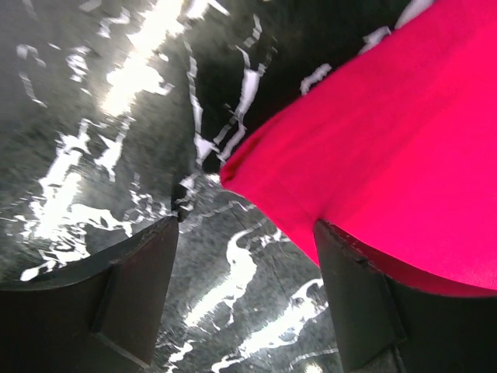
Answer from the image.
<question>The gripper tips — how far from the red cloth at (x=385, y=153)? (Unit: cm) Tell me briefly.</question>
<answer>The distance from the fingertips to the red cloth at (x=385, y=153) is 7cm.</answer>
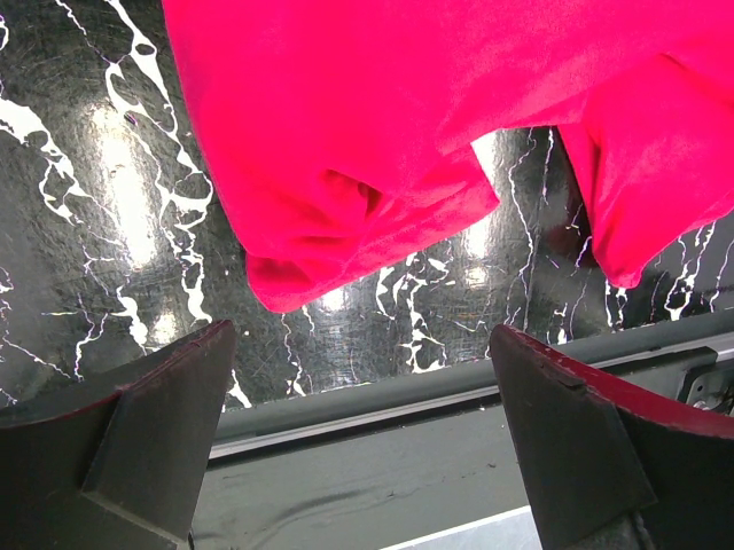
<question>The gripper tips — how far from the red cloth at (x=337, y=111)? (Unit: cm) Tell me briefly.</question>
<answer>The distance from the fingertips to the red cloth at (x=337, y=111) is 9cm.</answer>
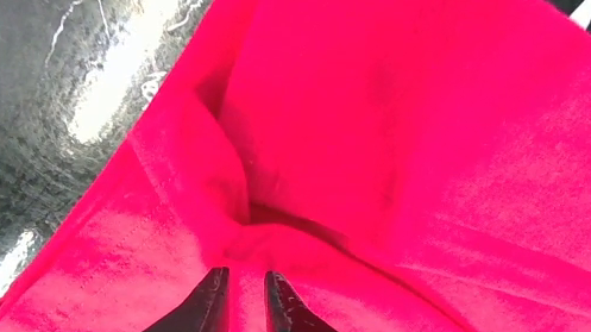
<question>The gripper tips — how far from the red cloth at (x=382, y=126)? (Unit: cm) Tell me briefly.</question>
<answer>The distance from the fingertips to the red cloth at (x=382, y=126) is 6cm.</answer>
